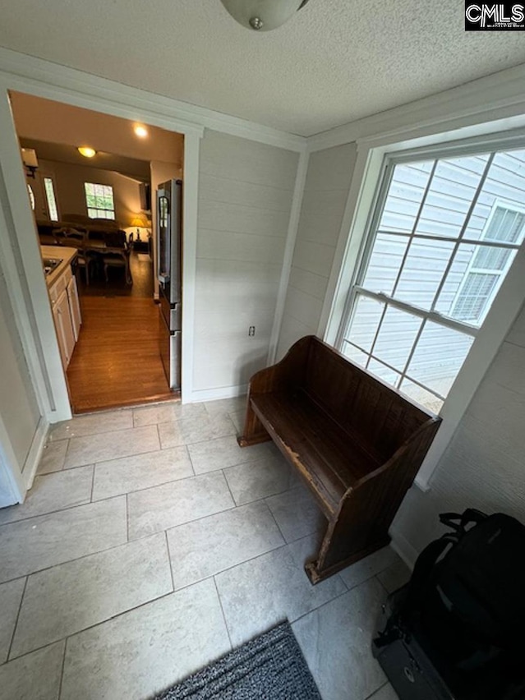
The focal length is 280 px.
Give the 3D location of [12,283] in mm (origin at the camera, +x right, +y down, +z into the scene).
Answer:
(-1493, -401, 1692)

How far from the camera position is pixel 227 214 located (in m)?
2.08

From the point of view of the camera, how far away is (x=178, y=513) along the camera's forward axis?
1.63 metres

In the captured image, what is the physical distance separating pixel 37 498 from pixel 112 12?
2231 mm

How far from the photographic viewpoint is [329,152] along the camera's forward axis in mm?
1918

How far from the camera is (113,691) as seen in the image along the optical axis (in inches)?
39.8

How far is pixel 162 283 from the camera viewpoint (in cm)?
255

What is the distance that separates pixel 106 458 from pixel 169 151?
3.33 m

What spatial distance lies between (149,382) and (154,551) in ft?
5.15

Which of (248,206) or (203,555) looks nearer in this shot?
(203,555)

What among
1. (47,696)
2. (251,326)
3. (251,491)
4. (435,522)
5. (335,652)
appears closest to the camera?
(47,696)

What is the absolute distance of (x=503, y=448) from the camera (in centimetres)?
113

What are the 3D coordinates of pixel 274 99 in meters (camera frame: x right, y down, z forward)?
(0.06, -1.32, 1.48)

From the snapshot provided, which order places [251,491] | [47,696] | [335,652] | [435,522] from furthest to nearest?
[251,491] → [435,522] → [335,652] → [47,696]

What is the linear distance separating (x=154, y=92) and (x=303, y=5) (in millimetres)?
1210

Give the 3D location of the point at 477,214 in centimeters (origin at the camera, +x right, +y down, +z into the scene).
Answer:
(96, -60, 127)

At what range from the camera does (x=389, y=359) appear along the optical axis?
174cm

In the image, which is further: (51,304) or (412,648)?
(51,304)

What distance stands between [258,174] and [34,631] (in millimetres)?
2710

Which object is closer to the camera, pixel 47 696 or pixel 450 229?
pixel 47 696

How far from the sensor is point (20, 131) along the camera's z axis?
2.66m

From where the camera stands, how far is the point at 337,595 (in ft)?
4.47

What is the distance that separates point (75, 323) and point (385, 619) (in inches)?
144
